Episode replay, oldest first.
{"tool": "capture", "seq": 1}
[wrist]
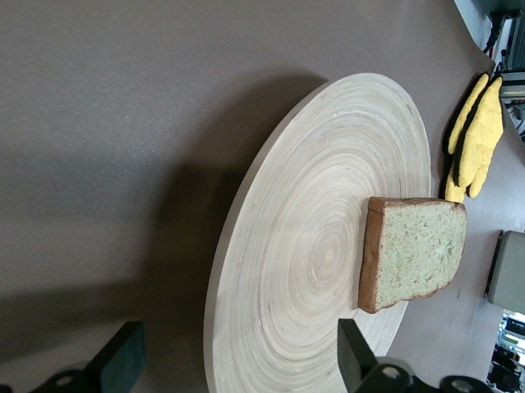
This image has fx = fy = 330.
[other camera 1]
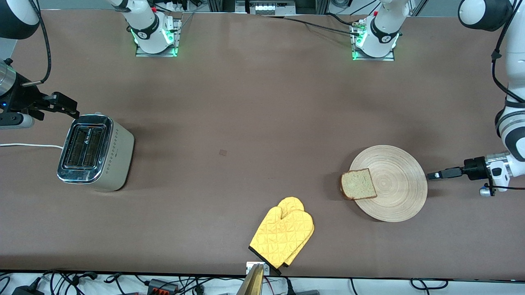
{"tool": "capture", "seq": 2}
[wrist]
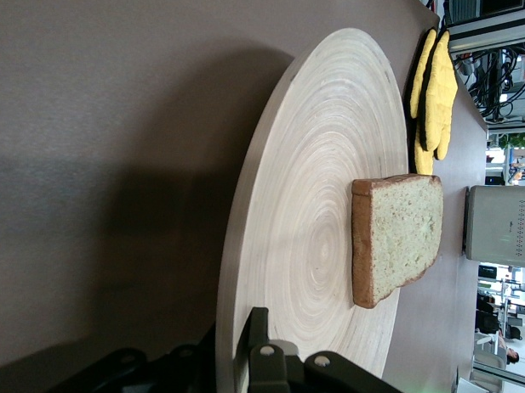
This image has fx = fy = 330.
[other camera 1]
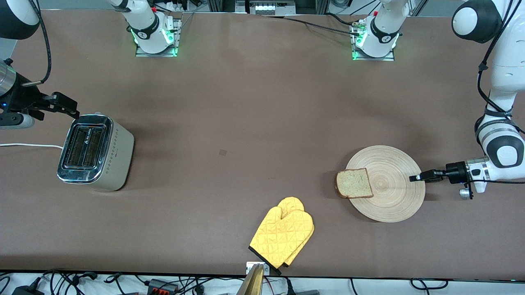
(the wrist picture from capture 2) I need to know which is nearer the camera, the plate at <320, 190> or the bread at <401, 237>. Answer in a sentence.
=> Of the plate at <320, 190> and the bread at <401, 237>, the lower depth value goes to the plate.
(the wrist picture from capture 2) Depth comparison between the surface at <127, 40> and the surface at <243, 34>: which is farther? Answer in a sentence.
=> For the surface at <127, 40> versus the surface at <243, 34>, the deeper object is the surface at <243, 34>.
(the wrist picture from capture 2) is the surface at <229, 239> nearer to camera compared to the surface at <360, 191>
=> Yes.
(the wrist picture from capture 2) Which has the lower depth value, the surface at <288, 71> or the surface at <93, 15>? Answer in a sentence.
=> Depth-wise, of the surface at <288, 71> and the surface at <93, 15>, the nearer is the surface at <93, 15>.
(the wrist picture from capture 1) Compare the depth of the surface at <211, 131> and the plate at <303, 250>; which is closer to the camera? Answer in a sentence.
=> Between the surface at <211, 131> and the plate at <303, 250>, the one closer to the camera is the surface at <211, 131>.
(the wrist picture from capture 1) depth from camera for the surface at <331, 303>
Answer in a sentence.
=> Looking through the camera, the surface at <331, 303> is about 30.0 cm away.
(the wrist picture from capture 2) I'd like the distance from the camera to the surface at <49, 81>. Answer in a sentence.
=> The range from the camera to the surface at <49, 81> is 11.7 cm.
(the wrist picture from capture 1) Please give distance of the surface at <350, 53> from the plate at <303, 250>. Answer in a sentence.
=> The straight-line distance between the surface at <350, 53> and the plate at <303, 250> is 17.3 cm.
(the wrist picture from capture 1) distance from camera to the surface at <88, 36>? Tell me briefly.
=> The depth of the surface at <88, 36> is 14.2 cm.
